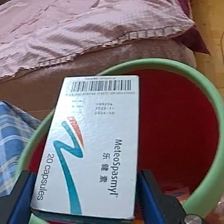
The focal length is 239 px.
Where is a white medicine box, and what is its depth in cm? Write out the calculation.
Location: (92, 151)
Endpoints: (45, 144), (138, 152)
Size in pixels = √((138 - 45)² + (152 - 144)²) = 93 px
True size ≈ 4.8 cm
Distance from the camera = focal length · true size / size in pixels = 239 · 4.8 / 93 = 12.3 cm
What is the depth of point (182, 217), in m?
0.08
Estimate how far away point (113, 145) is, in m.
0.12
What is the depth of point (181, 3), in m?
0.86
